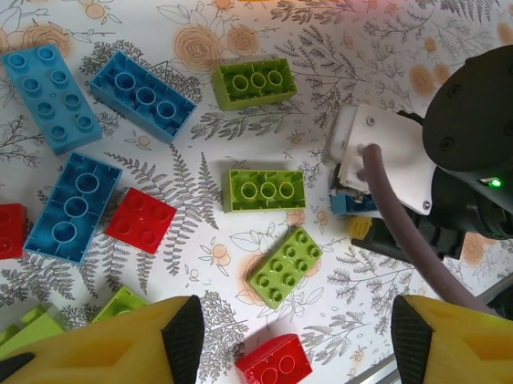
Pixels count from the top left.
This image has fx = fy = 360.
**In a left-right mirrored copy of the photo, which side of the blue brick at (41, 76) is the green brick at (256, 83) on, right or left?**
Left

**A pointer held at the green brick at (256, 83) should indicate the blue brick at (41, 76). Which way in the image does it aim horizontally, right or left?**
Left

